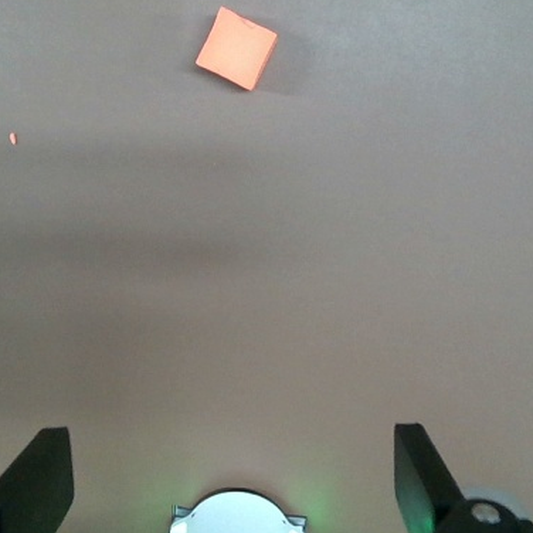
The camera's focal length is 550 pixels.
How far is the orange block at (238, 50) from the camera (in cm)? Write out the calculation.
Actual span ≈ 6.6 cm
Edge pixels: (207, 35), (267, 64)
Span in pixels = √((267 - 207)² + (64 - 35)²) = 67 px
Distance = focal length × actual span / span in pixels = 550 × 6.6 / 67 = 54.2 cm
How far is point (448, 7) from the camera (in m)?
0.571
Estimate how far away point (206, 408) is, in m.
0.719
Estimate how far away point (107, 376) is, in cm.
71.1
